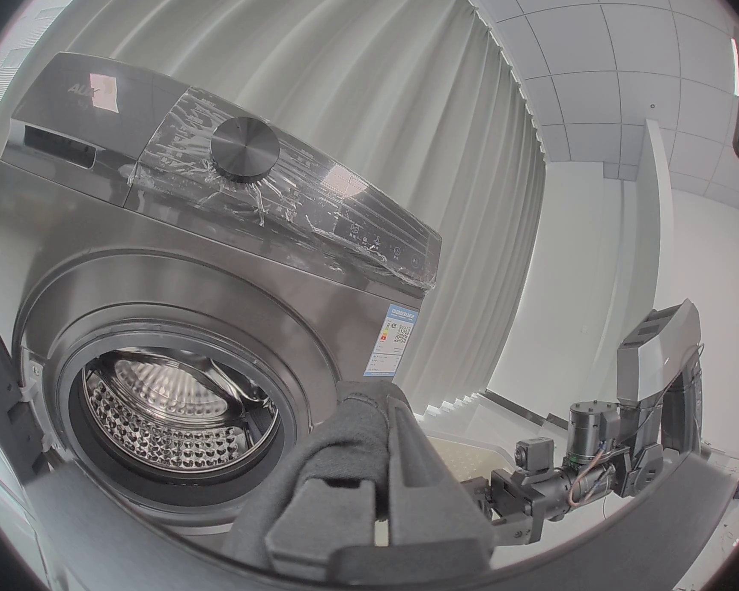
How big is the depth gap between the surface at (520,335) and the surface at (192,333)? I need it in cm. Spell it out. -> one hundred eighty-seven centimetres
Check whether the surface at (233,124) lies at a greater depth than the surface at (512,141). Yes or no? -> no
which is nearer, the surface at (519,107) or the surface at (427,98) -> the surface at (427,98)
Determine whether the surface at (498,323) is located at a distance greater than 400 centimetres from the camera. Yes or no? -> no
